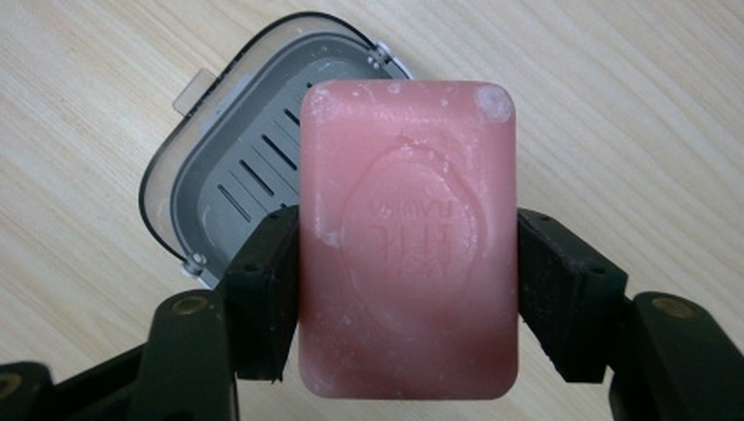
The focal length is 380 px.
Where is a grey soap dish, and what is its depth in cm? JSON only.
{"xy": [220, 179], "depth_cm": 18.8}
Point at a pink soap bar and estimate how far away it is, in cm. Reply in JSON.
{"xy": [409, 183], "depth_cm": 8.3}
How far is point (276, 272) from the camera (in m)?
0.072
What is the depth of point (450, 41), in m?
0.204
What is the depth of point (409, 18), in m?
0.204
